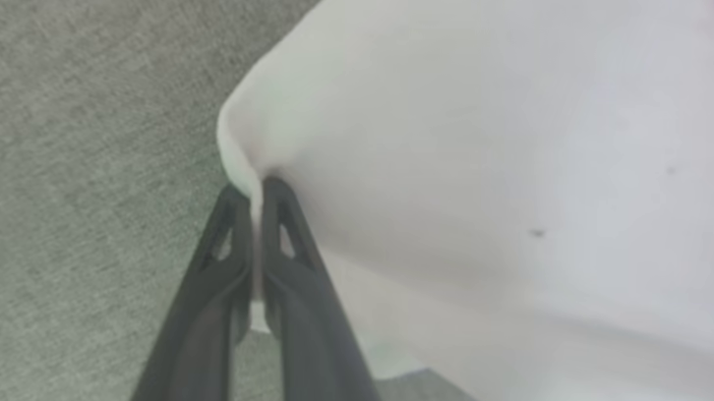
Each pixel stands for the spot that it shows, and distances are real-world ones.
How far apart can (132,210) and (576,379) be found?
0.354 feet

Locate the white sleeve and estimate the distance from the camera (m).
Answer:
(490, 166), 0.105 m

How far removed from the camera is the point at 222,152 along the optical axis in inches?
3.78

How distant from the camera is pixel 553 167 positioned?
0.106m

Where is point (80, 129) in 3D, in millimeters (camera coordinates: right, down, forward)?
(-57, -15, 92)

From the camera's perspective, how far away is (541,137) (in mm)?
104

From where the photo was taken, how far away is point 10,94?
0.088m

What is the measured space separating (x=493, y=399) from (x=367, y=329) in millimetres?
35

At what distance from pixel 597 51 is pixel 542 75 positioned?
11 millimetres

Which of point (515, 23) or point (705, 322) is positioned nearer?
point (515, 23)

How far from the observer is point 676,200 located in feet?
0.363

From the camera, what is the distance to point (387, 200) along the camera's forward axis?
0.350ft

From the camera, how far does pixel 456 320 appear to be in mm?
118

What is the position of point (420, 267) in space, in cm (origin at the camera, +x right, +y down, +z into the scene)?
(1.4, 1.5, 11.3)

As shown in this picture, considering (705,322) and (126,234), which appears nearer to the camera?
(126,234)

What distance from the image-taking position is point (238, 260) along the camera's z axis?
0.268 feet

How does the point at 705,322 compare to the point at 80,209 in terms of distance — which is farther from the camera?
the point at 705,322

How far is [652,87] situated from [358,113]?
5.8cm
